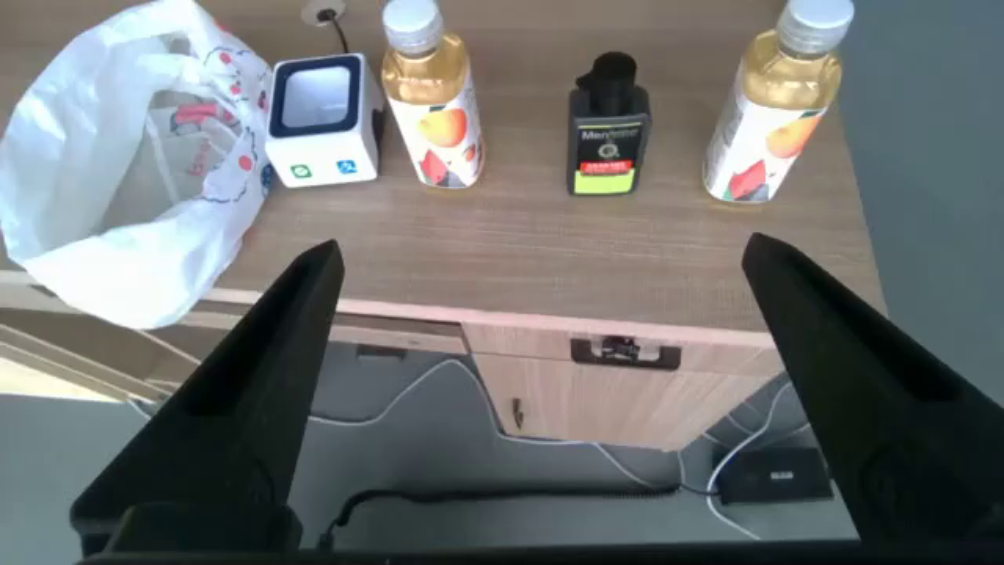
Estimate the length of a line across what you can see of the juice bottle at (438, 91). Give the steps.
Real size ~ 6.7 cm
Opposite edges: (388, 100), (473, 86)
Apparent size = sqrt((473 - 388)**2 + (100 - 86)**2) = 86 px
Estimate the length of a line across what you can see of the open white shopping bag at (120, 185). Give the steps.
Real size ~ 30.7 cm
Opposite edges: (41, 284), (240, 39)
Apparent size = sqrt((240 - 41)**2 + (284 - 39)**2) = 316 px
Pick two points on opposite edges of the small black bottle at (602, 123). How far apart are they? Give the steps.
Real size ~ 6.1 cm
Opposite edges: (570, 122), (650, 126)
Apparent size = sqrt((650 - 570)**2 + (126 - 122)**2) = 80 px
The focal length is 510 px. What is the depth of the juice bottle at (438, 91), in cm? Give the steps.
Distance = focal length * real size / apparent size = 510 * 6.7 / 86 = 39.7 cm
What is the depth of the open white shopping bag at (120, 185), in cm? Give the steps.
Distance = focal length * real size / apparent size = 510 * 30.7 / 316 = 49.5 cm
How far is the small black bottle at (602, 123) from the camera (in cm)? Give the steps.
Distance = focal length * real size / apparent size = 510 * 6.1 / 80 = 38.9 cm
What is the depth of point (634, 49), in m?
0.577
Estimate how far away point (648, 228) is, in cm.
46.5
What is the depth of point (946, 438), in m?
0.068
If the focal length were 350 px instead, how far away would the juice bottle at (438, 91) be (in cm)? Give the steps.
Distance = focal length * real size / apparent size = 350 * 6.7 / 86 = 27.3 cm
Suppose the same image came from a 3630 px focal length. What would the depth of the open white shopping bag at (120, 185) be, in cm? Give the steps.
Distance = focal length * real size / apparent size = 3630 * 30.7 / 316 = 352.7 cm
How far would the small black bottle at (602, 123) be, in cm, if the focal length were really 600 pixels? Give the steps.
Distance = focal length * real size / apparent size = 600 * 6.1 / 80 = 45.8 cm
